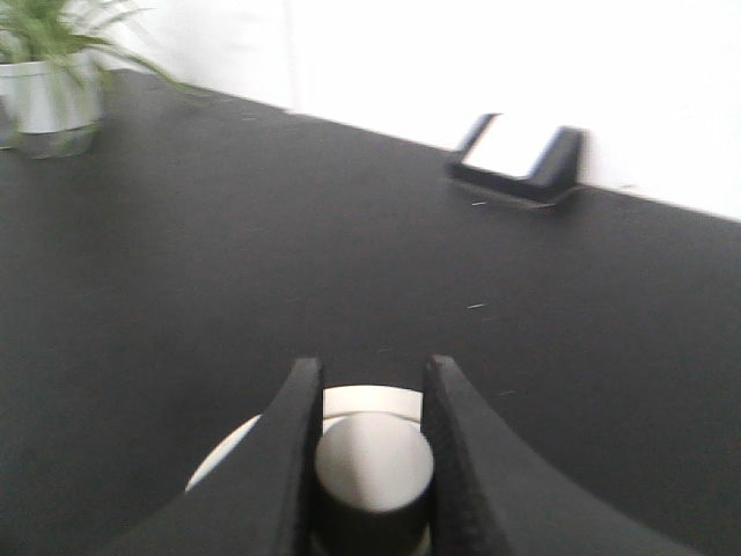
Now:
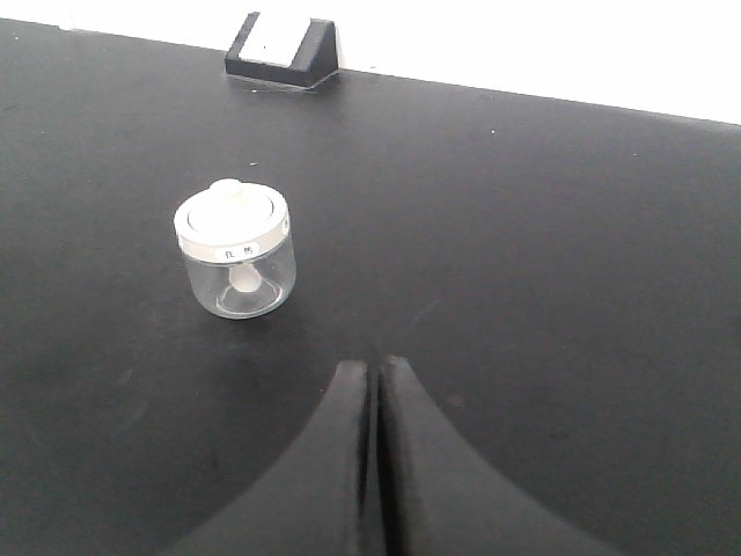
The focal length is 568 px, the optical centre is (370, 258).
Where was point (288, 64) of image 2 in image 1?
[524, 176]
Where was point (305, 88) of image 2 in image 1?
[538, 205]
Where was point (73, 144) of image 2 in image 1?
[284, 248]
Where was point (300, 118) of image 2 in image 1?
[536, 247]
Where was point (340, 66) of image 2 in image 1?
[582, 182]
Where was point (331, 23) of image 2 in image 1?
[586, 132]
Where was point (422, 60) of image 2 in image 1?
[700, 187]
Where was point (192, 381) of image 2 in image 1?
out of view
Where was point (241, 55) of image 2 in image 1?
[470, 161]
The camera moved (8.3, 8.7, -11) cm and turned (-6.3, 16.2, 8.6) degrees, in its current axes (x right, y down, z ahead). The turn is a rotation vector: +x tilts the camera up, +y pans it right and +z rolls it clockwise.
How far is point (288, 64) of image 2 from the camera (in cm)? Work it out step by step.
Match in image 1: (524, 176)
Lens distortion: small
Corrected for the turn = (524, 176) rotated by (6.3, -16.2, -8.6) degrees = (343, 104)
Shift in x = 343 - 288 = 55 px
Pixels from centre = 343 - 370 = -27 px
Depth = (focal length × move right - pixels from centre × move ahead) / shift = (568 × 8.3 - (-27) × (-11)) / 55 = (4714.4 - 297) / 55 = 4417.4 / 55 = 80.3 cm
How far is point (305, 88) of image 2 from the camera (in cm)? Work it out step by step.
Match in image 1: (538, 205)
Lens distortion: small
Corrected for the turn = (538, 205) rotated by (6.3, -16.2, -8.6) degrees = (361, 132)
Shift in x = 361 - 305 = 56 px
Pixels from centre = 361 - 370 = -9 px
Depth = (focal length × move right - pixels from centre × move ahead) / shift = (568 × 8.3 - (-9) × (-11)) / 56 = (4714.4 - 99) / 56 = 4615.4 / 56 = 82.4 cm
